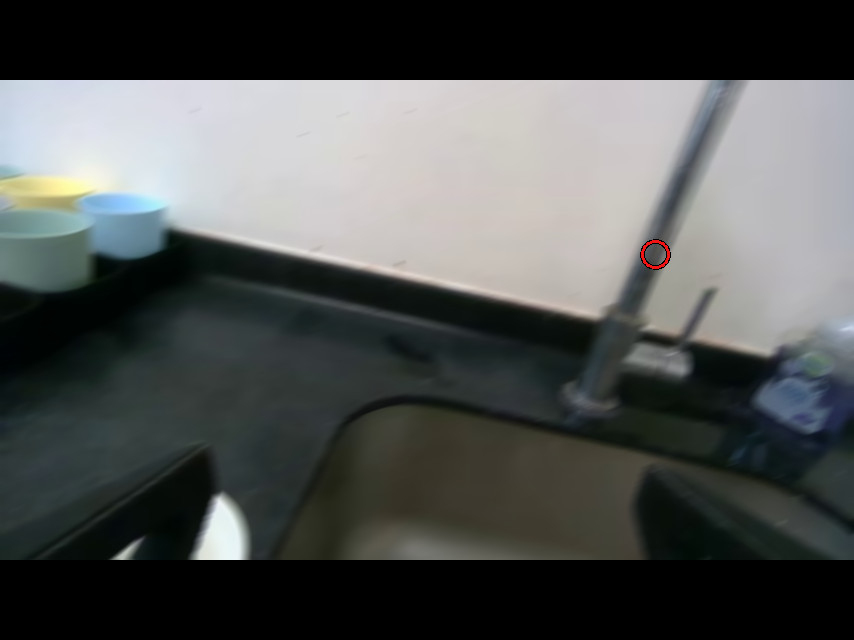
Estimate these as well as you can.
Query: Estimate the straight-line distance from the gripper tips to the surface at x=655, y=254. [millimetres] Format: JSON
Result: {"result_mm": 322}
